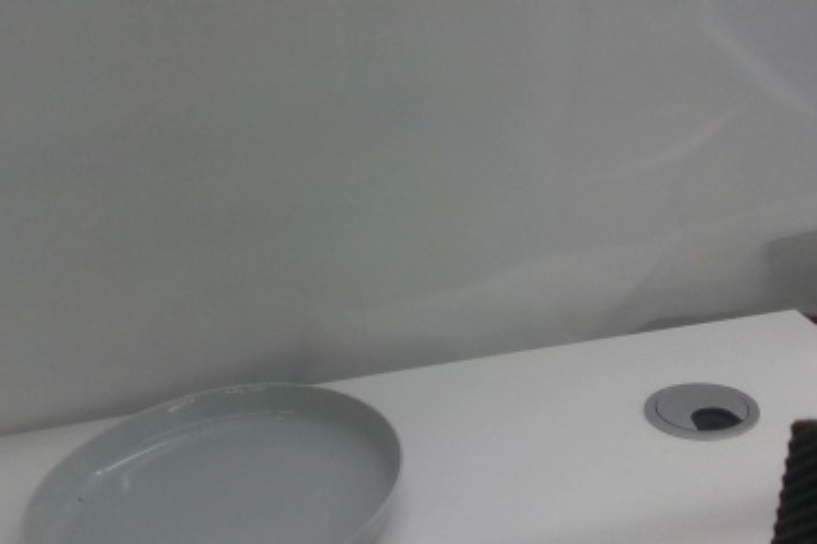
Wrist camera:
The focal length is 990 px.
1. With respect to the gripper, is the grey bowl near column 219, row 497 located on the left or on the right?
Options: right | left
left
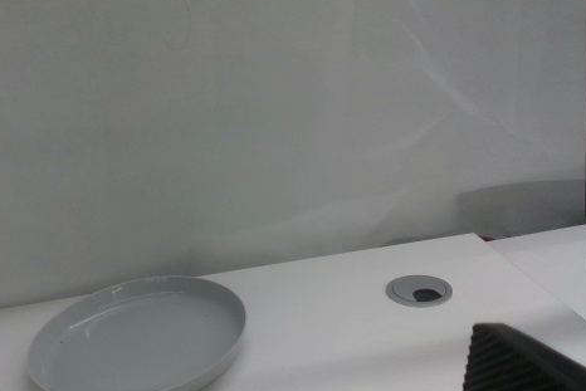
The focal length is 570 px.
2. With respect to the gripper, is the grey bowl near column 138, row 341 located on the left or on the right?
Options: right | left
left
